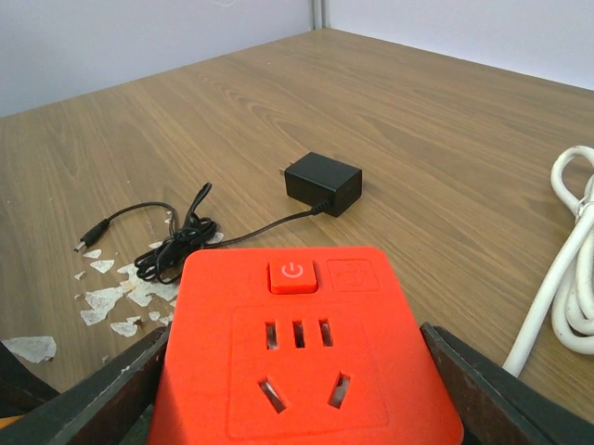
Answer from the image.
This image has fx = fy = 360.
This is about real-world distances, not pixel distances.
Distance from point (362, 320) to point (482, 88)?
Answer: 16.7 inches
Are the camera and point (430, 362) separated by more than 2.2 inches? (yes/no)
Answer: yes
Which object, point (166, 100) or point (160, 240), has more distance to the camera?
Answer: point (166, 100)
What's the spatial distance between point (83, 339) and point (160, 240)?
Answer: 3.3 inches
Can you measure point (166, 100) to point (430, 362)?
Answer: 19.1 inches
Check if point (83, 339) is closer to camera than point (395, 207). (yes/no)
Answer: yes
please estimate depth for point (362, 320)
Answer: 3.3 inches
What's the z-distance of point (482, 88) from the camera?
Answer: 16.4 inches
